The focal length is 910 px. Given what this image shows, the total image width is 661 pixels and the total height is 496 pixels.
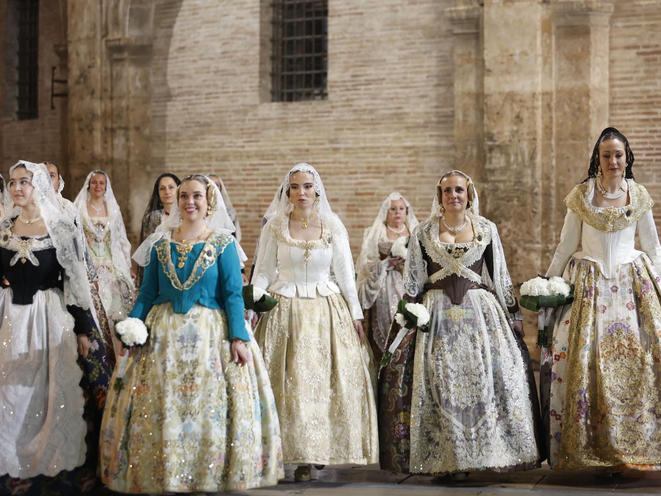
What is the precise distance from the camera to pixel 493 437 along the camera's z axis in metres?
4.76

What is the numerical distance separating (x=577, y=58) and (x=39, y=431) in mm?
6720

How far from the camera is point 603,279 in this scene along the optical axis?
5.00 meters

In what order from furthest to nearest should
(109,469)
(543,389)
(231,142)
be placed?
1. (231,142)
2. (543,389)
3. (109,469)

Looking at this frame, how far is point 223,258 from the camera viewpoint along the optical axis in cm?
453

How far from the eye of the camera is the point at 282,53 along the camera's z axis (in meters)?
11.1

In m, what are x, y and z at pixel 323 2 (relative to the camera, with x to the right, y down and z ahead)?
(-0.08, -2.95, 10.89)

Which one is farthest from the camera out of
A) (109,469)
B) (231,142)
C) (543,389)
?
(231,142)

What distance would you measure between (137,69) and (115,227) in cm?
438

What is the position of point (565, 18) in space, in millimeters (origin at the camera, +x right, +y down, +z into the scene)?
(2360, -2297, 9129)

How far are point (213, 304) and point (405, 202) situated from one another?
388cm

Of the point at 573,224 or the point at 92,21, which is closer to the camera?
the point at 573,224

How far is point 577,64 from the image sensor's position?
915cm

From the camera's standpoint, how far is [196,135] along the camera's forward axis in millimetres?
11248

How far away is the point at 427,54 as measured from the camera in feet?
32.5

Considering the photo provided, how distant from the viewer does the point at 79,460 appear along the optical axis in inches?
177

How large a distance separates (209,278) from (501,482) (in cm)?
197

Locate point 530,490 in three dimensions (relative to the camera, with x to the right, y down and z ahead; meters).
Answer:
(1.05, 1.27, 4.77)

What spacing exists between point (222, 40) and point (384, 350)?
265 inches

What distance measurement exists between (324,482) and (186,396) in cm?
114

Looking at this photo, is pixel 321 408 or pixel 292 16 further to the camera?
pixel 292 16

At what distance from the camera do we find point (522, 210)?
934 centimetres

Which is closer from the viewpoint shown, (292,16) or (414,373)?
(414,373)
